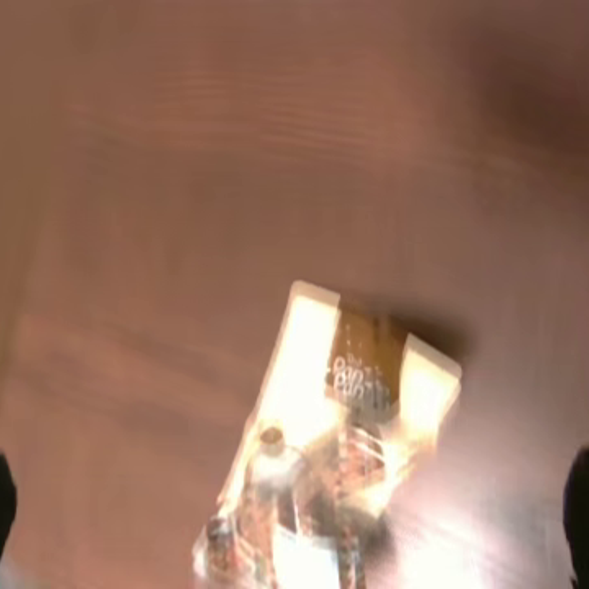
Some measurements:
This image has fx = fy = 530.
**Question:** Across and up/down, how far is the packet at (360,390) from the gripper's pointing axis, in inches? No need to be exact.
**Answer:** right: 3 in, then down: 6 in

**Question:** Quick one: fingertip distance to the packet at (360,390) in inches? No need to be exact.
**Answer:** ~12 in

